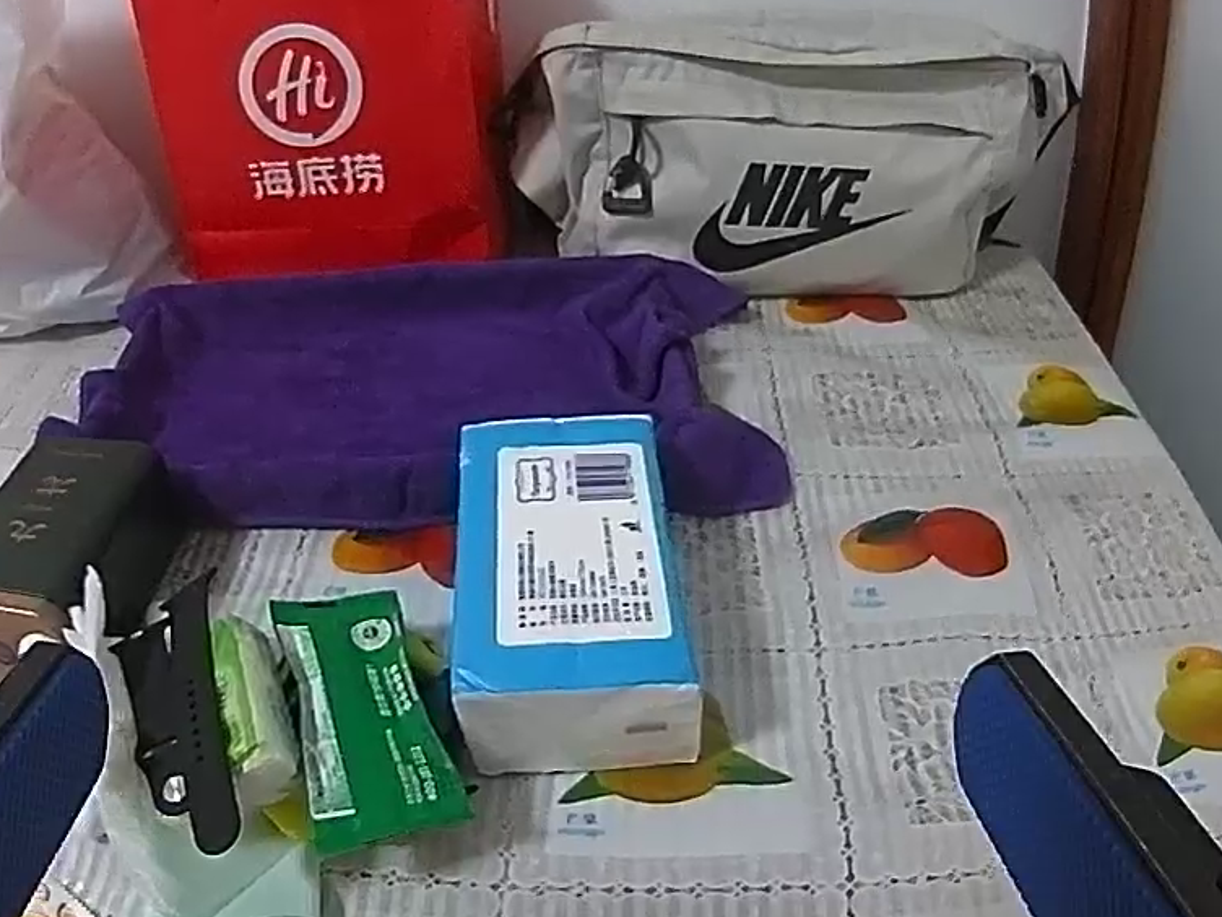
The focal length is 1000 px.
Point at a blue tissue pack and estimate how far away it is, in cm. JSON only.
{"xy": [574, 587], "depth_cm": 37.6}
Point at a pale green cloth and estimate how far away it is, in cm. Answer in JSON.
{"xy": [229, 888], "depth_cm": 31.9}
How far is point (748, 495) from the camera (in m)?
0.493
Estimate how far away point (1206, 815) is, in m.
0.304
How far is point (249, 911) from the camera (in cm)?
31.0
